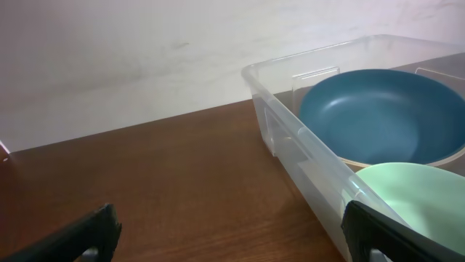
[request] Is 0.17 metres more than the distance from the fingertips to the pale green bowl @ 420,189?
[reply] No
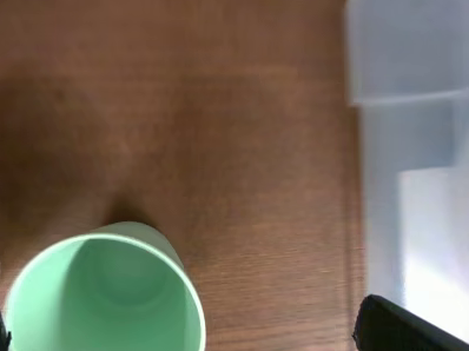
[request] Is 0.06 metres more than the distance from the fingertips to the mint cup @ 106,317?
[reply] No
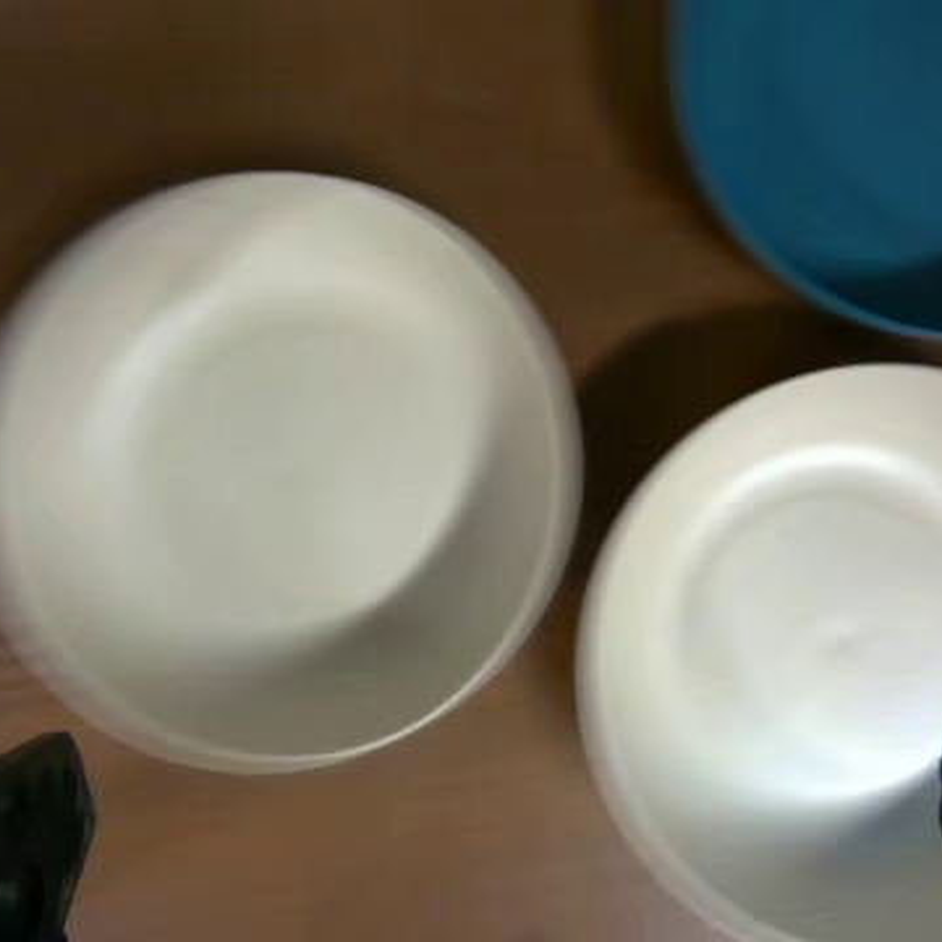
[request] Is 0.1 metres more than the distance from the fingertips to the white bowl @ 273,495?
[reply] No
